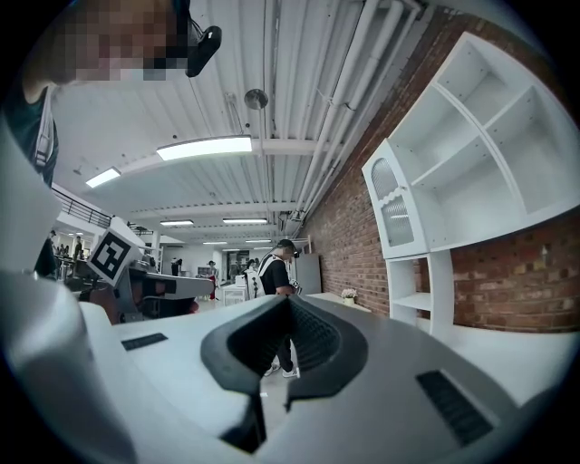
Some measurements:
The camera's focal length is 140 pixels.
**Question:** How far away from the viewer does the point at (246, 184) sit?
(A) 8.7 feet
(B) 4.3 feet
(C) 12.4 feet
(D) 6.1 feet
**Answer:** A

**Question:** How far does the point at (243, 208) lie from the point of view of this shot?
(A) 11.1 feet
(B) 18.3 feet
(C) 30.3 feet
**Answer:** A

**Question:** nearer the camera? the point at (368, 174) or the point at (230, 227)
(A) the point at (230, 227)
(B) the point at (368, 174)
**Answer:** B

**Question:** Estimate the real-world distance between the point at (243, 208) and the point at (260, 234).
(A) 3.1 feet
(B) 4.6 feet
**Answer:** B

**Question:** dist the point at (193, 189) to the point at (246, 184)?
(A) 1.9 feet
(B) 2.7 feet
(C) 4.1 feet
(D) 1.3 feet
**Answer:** C

